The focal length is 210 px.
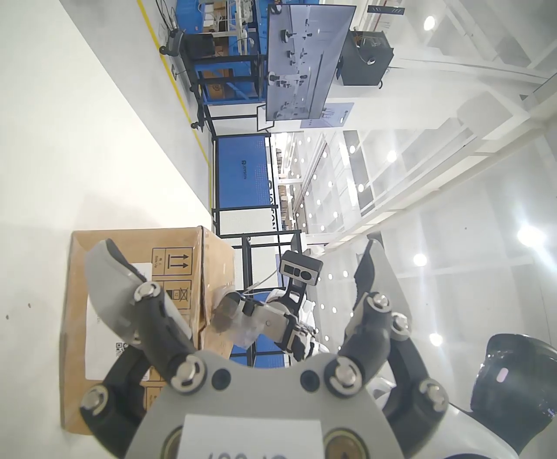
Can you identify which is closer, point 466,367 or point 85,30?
point 85,30

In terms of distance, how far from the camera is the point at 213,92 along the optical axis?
9.703 feet

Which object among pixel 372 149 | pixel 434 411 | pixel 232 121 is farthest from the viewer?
pixel 372 149

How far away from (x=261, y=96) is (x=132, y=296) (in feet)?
11.30

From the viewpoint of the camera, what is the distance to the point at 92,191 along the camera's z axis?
0.27 metres

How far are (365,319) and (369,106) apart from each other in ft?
12.61

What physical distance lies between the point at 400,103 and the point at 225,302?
12.948 ft

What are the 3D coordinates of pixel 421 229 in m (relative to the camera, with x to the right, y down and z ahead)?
(3.282, -0.074, 4.295)

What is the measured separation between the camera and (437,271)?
13.002ft

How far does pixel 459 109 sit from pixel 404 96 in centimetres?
93.7

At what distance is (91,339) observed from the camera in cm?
21.7

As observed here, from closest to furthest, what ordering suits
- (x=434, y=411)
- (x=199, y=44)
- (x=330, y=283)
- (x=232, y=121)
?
(x=434, y=411)
(x=199, y=44)
(x=232, y=121)
(x=330, y=283)

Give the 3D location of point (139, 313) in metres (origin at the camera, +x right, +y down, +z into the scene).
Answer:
(-0.046, 0.029, 0.074)

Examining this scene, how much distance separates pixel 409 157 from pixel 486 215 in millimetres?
1758

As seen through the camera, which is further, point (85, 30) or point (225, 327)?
point (85, 30)

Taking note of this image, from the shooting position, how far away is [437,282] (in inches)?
154.41

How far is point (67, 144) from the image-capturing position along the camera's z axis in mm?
231

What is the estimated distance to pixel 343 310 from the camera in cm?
584.0

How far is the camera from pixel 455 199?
3.95 metres

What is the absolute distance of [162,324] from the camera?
7.2 centimetres

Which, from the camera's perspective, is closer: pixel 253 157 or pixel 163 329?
pixel 163 329

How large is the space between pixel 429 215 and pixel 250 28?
460.1cm

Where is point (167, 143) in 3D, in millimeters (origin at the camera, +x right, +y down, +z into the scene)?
(-958, -867, 1983)
